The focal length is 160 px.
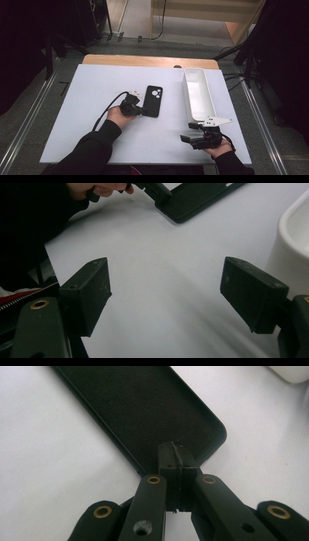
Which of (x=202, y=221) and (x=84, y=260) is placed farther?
(x=84, y=260)

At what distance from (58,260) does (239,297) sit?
290 millimetres

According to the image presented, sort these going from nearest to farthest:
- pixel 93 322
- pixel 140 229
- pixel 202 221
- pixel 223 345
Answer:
pixel 93 322
pixel 223 345
pixel 202 221
pixel 140 229

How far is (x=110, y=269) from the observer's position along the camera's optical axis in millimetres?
223

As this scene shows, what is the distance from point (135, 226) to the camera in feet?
0.859

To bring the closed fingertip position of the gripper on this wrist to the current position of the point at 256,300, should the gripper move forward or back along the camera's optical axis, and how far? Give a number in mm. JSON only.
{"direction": "back", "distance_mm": 38}

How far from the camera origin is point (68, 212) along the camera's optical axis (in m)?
0.308

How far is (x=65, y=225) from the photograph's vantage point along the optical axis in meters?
0.349

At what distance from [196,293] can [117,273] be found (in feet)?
0.352

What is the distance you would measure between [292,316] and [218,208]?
19.7 cm

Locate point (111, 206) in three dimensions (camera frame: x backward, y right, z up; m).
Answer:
(-0.328, -0.087, 0.134)

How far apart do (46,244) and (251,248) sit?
0.361 meters

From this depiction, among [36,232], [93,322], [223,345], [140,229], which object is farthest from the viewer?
[36,232]

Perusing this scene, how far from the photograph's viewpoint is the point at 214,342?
13.3 cm

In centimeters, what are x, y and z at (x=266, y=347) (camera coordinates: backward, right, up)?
(-12.0, 8.6, -5.8)

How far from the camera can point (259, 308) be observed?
7.3 centimetres

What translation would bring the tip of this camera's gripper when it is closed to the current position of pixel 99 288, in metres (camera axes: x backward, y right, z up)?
(0.025, -0.039, -0.001)

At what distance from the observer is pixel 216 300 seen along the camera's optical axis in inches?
5.99

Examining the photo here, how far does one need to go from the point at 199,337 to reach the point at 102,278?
10.0cm

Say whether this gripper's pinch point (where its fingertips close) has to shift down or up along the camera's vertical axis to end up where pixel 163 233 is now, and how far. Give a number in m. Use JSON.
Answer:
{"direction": "up", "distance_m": 0.063}

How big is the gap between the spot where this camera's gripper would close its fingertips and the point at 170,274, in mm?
74

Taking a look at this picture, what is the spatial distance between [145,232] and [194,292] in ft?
0.413

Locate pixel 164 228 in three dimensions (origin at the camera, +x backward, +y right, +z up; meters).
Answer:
(-0.237, 0.016, 0.065)

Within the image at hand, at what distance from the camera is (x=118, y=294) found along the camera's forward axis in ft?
0.635

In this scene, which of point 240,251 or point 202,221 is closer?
point 240,251

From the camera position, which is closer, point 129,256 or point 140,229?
point 129,256

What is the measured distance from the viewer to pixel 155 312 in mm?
165
